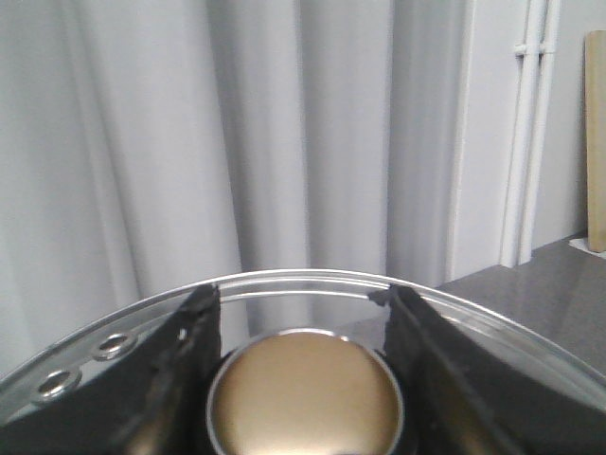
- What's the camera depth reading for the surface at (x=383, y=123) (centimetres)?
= 62.9
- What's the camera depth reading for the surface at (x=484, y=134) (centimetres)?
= 75.4
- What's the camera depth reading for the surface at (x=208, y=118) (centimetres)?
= 48.2
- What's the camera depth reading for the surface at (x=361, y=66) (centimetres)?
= 60.2
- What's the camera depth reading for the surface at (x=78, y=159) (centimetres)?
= 43.8
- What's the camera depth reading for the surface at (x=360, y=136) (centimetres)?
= 62.8
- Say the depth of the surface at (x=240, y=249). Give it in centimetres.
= 56.3
